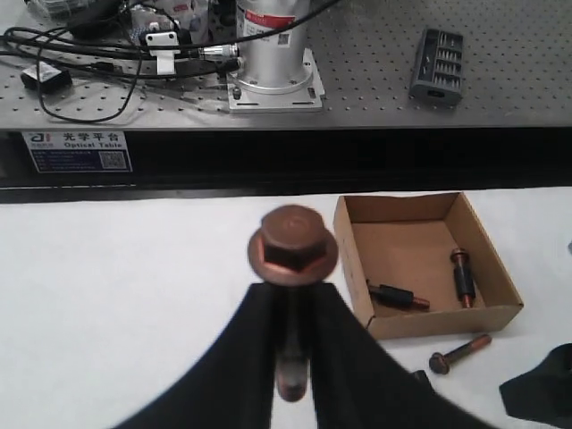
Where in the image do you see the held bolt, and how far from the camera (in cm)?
(292, 253), 9.2 cm

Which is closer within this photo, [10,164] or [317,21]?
[10,164]

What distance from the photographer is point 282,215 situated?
9.8 centimetres

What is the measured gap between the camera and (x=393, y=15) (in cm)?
80.4

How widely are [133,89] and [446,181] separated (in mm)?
446

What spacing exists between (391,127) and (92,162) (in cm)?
39.3

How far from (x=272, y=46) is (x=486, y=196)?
34.1cm

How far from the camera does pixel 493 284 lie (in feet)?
1.494

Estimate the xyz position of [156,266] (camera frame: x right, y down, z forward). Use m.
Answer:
(-0.139, 0.077, 0.476)

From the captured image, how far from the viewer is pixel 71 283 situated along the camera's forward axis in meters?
0.454

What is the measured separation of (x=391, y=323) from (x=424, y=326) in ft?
0.127

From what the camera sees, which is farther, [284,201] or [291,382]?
[284,201]

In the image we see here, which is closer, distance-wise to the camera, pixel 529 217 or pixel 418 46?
pixel 529 217

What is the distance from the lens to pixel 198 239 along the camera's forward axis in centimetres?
50.3

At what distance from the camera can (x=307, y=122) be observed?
57.3 cm

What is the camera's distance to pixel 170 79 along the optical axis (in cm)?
60.9

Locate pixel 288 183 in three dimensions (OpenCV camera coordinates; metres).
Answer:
(0.002, -0.016, 0.598)

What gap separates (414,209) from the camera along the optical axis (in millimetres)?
529
